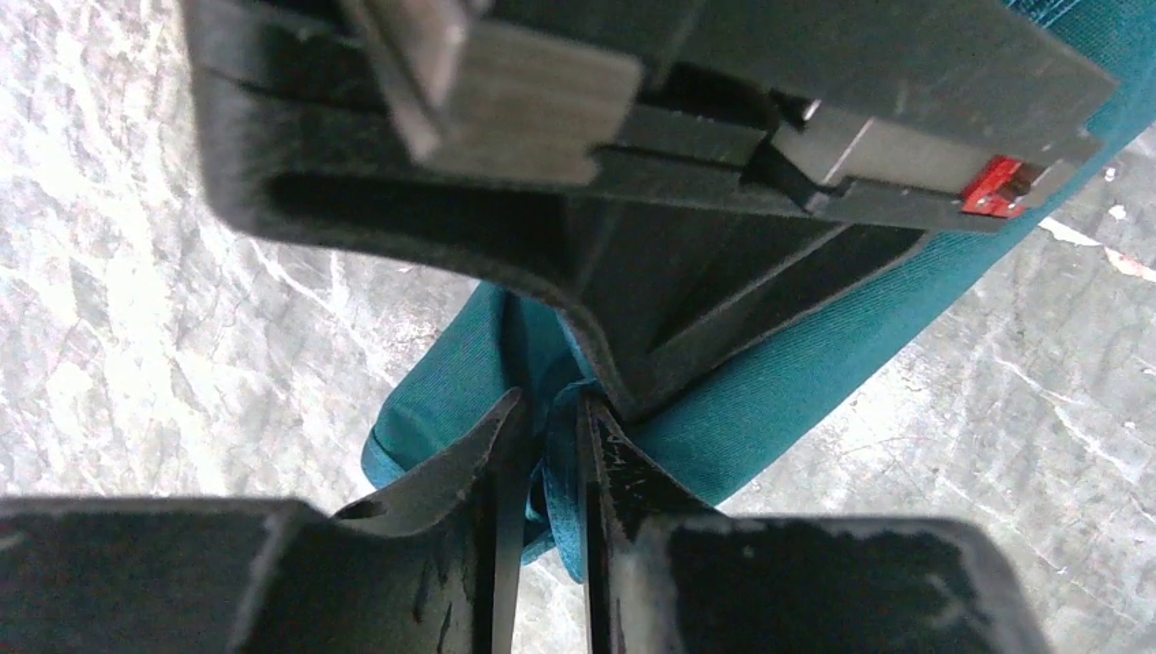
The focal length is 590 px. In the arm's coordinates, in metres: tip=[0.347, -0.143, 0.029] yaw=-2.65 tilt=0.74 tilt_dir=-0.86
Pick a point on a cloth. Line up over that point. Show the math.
Cloth: pixel (740, 418)
Going straight down, the gripper lands at: (552, 399)
Offset right in the picture ≈ 0.045 m
Offset up in the picture ≈ 0.003 m
Picture right, in the arm's axes = (cos(yaw), sin(yaw)) = (cos(-2.65), sin(-2.65)) = (-0.882, -0.472)
Picture up, in the arm's axes = (-sin(yaw), cos(yaw)) = (0.472, -0.882)
Move = offset right × picture right + offset up × picture up = 0.045 × (-0.882, -0.472) + 0.003 × (0.472, -0.882) = (-0.038, -0.024) m
Target = tip + move = (0.347, -0.143) + (-0.038, -0.024) = (0.309, -0.167) m
Length of the move = √((-0.038)² + (-0.024)²) = 0.045 m
Lined up to begin with (within 0.02 m)? 0.045 ≥ 0.02, so no
